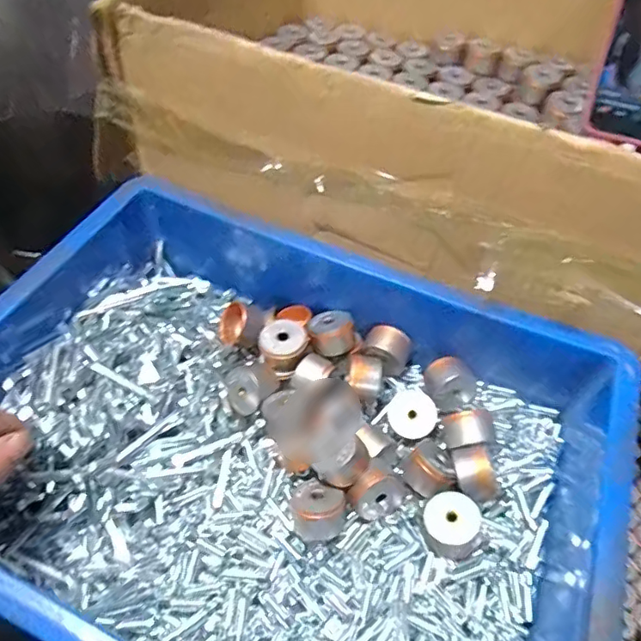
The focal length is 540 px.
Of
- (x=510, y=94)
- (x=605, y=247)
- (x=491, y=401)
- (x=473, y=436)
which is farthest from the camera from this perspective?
(x=510, y=94)

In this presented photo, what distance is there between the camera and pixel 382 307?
0.428 metres

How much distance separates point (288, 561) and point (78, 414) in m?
0.172

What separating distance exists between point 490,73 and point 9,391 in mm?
510

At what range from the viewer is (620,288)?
0.329m

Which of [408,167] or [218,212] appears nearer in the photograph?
[408,167]

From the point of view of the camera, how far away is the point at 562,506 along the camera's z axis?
1.192ft

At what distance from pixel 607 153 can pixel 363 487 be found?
24.1 centimetres

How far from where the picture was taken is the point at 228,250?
1.481ft

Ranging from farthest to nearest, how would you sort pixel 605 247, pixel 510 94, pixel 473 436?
pixel 510 94 > pixel 473 436 > pixel 605 247

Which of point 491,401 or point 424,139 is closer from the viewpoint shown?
point 424,139

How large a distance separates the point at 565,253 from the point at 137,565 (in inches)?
12.92

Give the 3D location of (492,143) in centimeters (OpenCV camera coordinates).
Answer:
(10.0, -10.2, 31.2)

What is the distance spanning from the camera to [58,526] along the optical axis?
33.7cm

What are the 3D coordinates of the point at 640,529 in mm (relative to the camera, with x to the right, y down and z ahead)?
(299, 195, 503)

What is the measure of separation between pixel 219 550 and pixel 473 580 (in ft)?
0.544

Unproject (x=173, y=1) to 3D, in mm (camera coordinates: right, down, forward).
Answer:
(-118, -258, 436)

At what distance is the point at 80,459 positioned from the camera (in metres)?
0.346

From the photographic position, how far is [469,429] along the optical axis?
371 mm

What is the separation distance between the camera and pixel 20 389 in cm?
36.6

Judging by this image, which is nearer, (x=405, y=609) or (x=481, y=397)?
(x=405, y=609)

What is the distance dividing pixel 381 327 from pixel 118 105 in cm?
26.2

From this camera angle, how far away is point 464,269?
367mm
